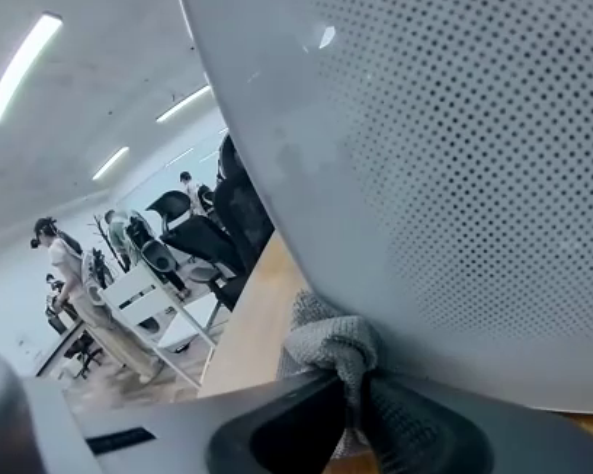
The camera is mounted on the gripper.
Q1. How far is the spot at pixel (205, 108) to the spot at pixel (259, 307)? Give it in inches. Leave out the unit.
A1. 229.6

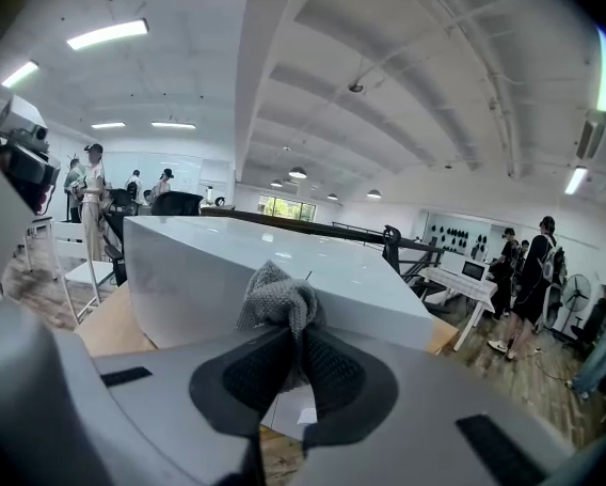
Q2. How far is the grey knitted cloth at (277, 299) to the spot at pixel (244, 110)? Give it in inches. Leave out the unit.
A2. 88.5

